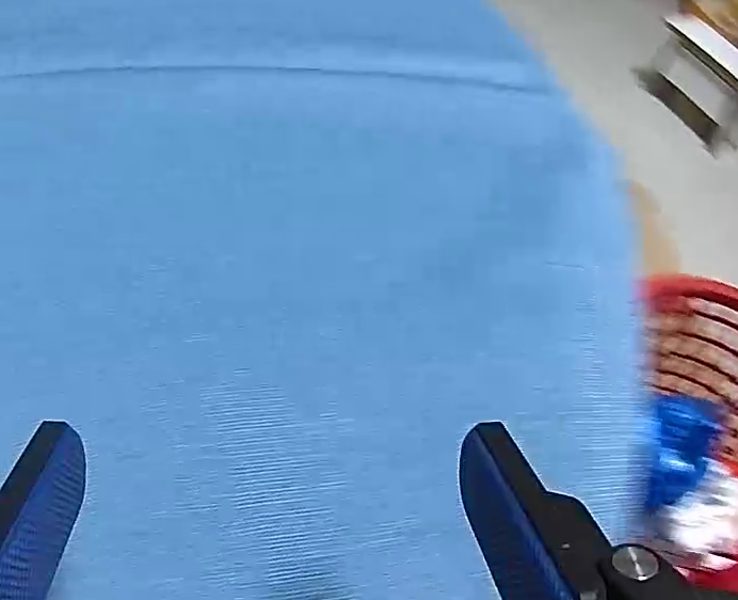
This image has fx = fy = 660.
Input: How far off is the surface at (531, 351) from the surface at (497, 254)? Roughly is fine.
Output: Somewhere around 5 centimetres.
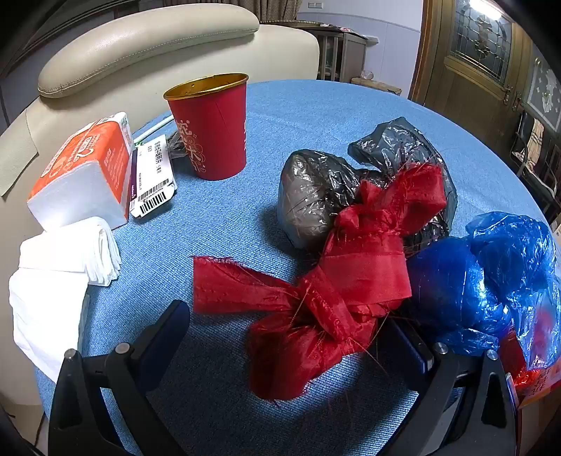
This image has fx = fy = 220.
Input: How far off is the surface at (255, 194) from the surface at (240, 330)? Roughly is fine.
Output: Somewhere around 9 centimetres.
